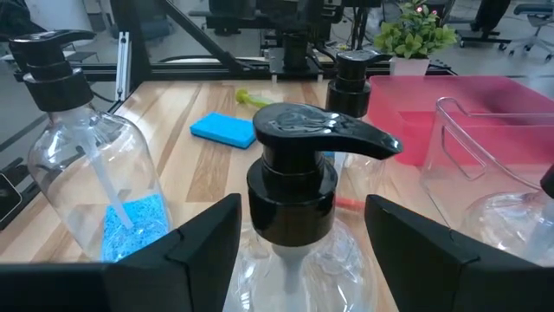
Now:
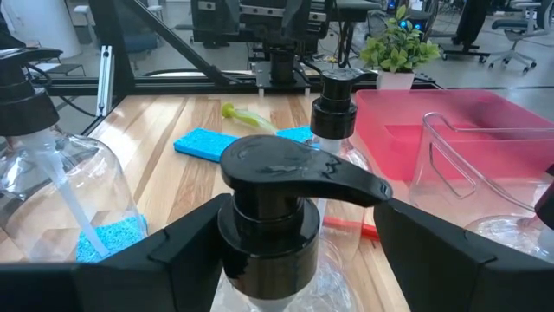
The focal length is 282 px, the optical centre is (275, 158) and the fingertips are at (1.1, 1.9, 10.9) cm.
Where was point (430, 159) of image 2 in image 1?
[442, 144]
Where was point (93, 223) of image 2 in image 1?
[119, 197]
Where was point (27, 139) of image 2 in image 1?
[65, 115]
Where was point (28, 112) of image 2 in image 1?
[67, 89]
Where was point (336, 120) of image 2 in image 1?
[350, 100]
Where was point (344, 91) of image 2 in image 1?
[359, 72]
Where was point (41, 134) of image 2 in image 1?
[77, 111]
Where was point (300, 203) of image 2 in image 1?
[323, 163]
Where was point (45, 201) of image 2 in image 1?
[80, 172]
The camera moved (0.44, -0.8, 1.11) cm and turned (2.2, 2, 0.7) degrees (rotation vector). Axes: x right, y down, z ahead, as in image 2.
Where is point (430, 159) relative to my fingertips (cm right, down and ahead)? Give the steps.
Match in image 1: (442, 144)
Lens distortion: small
Corrected for the turn = (442, 144) rotated by (-2.2, -2, -0.7) degrees = (429, 153)
Parallax in y = 153 − 159 = -6 px, too small to triangulate
Depth by eye ≈ 30.6 cm
Right of the camera ≈ 17.0 cm
Down from the camera ≈ 0.1 cm
Offset = (right, down, depth) − fingertips = (17.0, 0.1, 30.6) − (1.1, 1.9, 10.9) = (15.9, -1.8, 19.7) cm
Between the fingers? no
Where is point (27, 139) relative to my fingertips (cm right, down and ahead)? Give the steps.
Match in image 1: (65, 115)
Lens distortion: small
Corrected for the turn = (65, 115) rotated by (-2.2, -2, -0.7) degrees = (50, 128)
Parallax in x = 50 − 27 = 23 px
Pixels from centre = 50 − 275 = -225 px
Depth = (focal length × move right − pixels from centre × move ahead) / parallax = (282 × 0.44 − (-225) × 1.11) / 23 = (124.08 − (-249.75)) / 23 = 373.83 / 23 = 16.3 cm
Right of the camera ≈ -14.6 cm
Down from the camera ≈ -1.1 cm
Offset = (right, down, depth) − fingertips = (-14.6, -1.1, 16.3) − (1.1, 1.9, 10.9) = (-15.7, -3.0, 5.4) cm
Between the fingers? no
